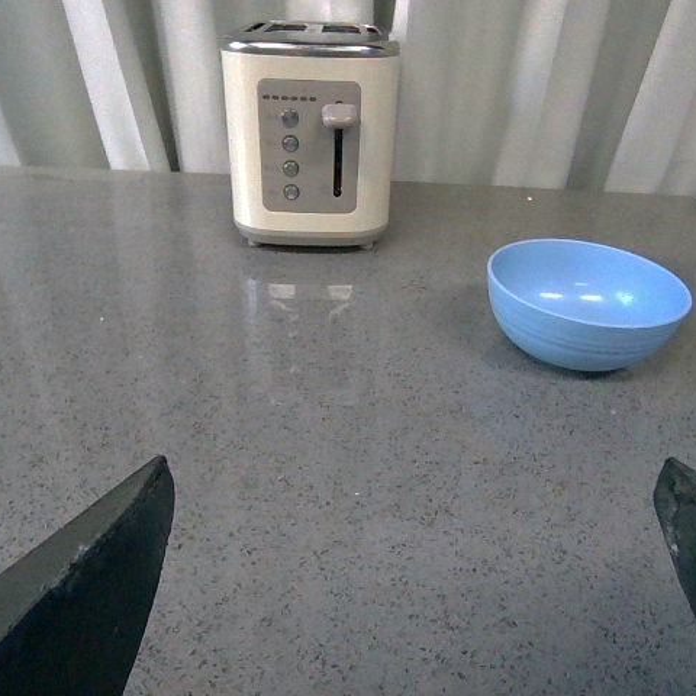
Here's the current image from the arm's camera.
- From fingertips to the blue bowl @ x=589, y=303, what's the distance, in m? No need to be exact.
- About 0.41 m.
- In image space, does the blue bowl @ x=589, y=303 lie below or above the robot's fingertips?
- Above.
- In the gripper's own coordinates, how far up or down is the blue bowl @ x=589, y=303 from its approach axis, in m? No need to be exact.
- 0.13 m down.
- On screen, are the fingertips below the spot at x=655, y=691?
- No.
